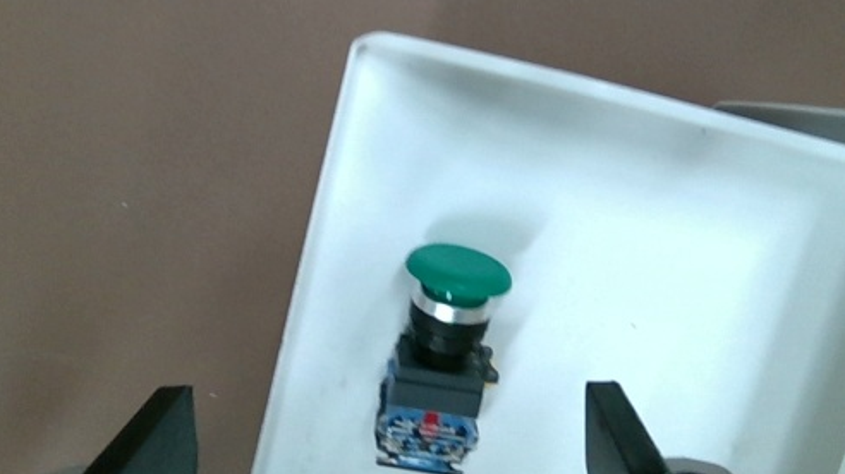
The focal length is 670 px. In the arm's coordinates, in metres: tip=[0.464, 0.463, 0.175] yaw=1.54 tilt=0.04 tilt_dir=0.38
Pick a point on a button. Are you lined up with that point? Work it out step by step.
Button: pixel (443, 358)
Where the gripper would land: (398, 275)
Offset right in the image ≈ 0.017 m
Offset up in the image ≈ -0.022 m
Image right, in the arm's axes = (cos(yaw), sin(yaw)) = (cos(1.54), sin(1.54)) = (0.031, 1.000)
Image up, in the arm's axes = (-sin(yaw), cos(yaw)) = (-1.000, 0.031)
Move = offset right × image right + offset up × image up = 0.017 × (0.031, 1.000) + (-0.022) × (-1.000, 0.031) = (0.023, 0.016) m
New position = tip + move = (0.464, 0.463) + (0.023, 0.016) = (0.487, 0.479) m
Length of the move = √(0.023² + 0.016²) = 0.028 m
Lined up (within 0.02 m)? 0.028 ≥ 0.02, so no
